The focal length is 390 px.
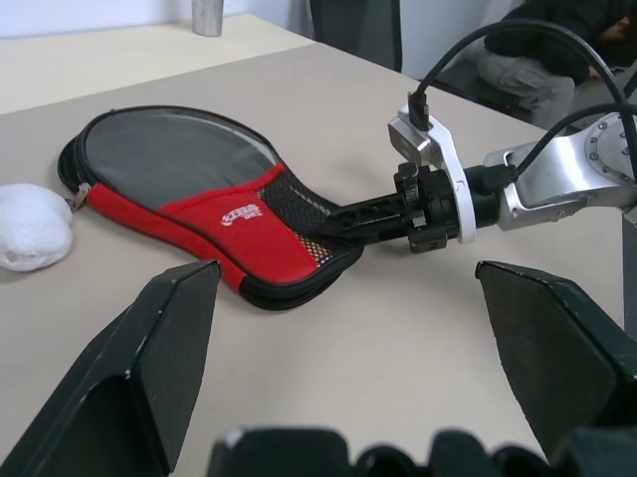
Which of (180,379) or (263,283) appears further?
(263,283)

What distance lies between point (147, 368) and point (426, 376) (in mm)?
232

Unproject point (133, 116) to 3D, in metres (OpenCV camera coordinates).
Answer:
(-0.185, -0.125, 0.392)

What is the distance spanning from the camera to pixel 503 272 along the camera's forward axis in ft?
0.306

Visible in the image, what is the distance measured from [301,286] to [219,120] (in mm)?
239

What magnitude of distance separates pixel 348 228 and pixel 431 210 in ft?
0.204

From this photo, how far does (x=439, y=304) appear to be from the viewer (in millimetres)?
309

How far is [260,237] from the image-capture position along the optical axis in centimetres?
30.1

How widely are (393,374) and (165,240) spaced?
0.190 m

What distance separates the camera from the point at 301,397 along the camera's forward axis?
0.232 metres

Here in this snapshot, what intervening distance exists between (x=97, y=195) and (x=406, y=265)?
25.1 centimetres

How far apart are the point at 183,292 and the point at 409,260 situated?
281 mm

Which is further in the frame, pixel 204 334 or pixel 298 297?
pixel 298 297

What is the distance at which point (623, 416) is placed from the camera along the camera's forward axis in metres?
0.061

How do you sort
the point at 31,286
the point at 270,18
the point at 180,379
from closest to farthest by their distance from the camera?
the point at 180,379
the point at 31,286
the point at 270,18

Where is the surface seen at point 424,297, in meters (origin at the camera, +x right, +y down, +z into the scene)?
(0.084, 0.045, 0.311)

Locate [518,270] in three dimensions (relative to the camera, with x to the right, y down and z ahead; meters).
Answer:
(0.045, 0.007, 0.089)

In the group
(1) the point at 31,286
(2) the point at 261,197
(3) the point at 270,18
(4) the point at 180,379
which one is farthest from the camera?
(3) the point at 270,18

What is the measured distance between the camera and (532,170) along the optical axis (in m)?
0.273

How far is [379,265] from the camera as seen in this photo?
32.7 centimetres

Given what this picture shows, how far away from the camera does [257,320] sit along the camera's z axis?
0.264 metres

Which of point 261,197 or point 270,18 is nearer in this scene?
point 261,197

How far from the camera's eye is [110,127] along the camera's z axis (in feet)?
1.203
